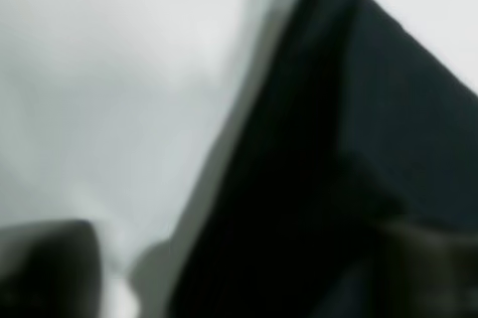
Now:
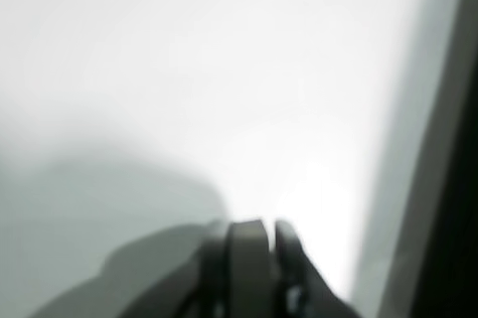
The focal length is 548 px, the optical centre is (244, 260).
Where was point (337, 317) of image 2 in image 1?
on the gripper
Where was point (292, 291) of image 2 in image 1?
on the gripper
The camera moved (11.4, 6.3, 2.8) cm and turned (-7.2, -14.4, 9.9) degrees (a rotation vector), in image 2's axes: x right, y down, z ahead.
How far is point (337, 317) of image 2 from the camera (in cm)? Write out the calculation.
Same point in image 1: it moves with the camera, so can't triangulate
Depth by eye ≈ 8.9 cm
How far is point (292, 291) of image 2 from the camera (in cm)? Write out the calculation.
Same point in image 1: it moves with the camera, so can't triangulate
Depth by eye ≈ 9.6 cm
